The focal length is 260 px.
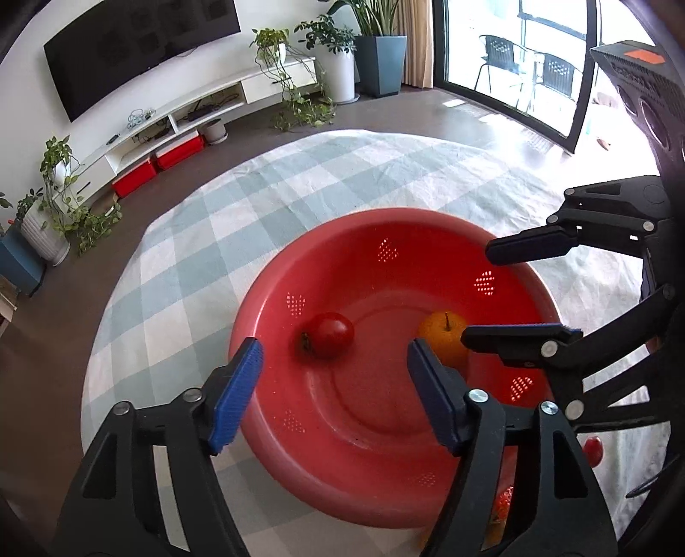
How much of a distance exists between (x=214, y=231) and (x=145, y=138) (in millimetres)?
1856

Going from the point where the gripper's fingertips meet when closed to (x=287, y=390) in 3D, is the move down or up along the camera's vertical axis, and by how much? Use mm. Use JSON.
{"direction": "down", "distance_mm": 33}

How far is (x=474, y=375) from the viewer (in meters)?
0.158

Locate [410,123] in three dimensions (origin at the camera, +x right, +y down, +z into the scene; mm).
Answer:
(484, -970, 1446)

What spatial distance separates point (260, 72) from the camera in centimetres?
126.6

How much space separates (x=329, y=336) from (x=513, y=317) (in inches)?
5.05

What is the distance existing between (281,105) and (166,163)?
1.041m

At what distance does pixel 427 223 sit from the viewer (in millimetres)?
183

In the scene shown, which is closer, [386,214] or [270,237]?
[386,214]

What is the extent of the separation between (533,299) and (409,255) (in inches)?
3.93

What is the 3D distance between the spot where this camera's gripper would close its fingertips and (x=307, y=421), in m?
0.053

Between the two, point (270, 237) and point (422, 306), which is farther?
point (270, 237)

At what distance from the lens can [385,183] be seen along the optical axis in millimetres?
300

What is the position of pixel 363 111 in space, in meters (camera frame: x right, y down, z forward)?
(0.205, -1.156, 1.610)

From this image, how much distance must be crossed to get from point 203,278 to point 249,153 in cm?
140.2

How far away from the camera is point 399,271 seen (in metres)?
0.205

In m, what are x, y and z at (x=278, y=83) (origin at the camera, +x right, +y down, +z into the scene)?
(-0.369, -1.249, 1.375)

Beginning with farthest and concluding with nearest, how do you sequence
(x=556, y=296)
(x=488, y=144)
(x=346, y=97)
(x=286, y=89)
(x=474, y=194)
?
1. (x=346, y=97)
2. (x=286, y=89)
3. (x=488, y=144)
4. (x=474, y=194)
5. (x=556, y=296)

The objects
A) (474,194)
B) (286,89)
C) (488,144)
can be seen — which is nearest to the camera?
(474,194)

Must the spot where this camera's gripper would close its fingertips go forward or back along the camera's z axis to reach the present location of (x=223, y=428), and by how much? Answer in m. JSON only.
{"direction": "back", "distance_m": 0.065}

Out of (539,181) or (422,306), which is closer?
(422,306)

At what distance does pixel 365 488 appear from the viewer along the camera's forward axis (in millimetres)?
91

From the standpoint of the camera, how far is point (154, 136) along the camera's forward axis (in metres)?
1.376

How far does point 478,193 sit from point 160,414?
13.65 inches

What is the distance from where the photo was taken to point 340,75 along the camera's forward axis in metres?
1.515

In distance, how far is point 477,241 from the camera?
16.8cm

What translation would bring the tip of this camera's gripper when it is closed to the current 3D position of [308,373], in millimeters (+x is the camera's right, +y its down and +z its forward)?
(-17, 32, 40)
